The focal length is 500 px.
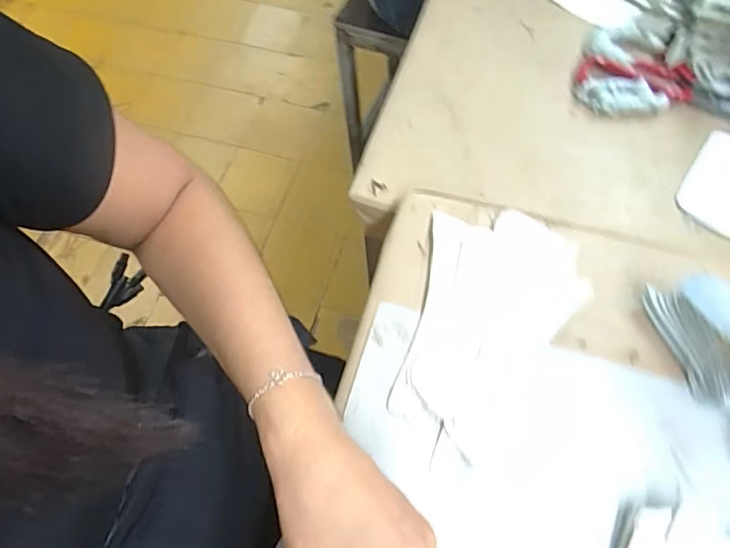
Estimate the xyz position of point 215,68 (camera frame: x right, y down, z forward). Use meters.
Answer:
(-0.483, -0.663, 1.588)

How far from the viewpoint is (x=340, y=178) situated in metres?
1.35

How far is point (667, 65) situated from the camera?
52.5 centimetres

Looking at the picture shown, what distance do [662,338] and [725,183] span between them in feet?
0.65

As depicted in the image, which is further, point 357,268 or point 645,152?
point 357,268

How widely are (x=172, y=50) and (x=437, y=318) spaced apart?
1610 millimetres

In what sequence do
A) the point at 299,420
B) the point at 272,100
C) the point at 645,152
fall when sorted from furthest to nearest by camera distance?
the point at 272,100, the point at 645,152, the point at 299,420

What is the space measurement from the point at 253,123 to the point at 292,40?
0.34 metres

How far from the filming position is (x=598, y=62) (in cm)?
52.4

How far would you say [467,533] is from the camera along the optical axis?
13.04 inches

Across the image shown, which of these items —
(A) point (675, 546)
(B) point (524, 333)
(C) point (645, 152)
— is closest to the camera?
(A) point (675, 546)

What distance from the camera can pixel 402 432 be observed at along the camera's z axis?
0.36 meters

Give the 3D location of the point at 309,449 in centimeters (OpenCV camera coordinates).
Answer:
(-2.7, 8.6, 24.6)

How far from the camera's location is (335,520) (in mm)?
228

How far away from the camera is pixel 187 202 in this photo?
1.066 feet

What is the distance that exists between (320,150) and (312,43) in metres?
0.43

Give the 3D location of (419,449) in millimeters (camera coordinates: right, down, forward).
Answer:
(38, 124, 356)

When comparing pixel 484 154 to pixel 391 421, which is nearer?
pixel 391 421

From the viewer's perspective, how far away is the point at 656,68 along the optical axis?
0.52 m

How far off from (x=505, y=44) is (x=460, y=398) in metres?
0.42

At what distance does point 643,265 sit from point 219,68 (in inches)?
60.16

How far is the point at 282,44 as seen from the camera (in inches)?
62.84

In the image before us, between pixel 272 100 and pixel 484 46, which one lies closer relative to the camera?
pixel 484 46
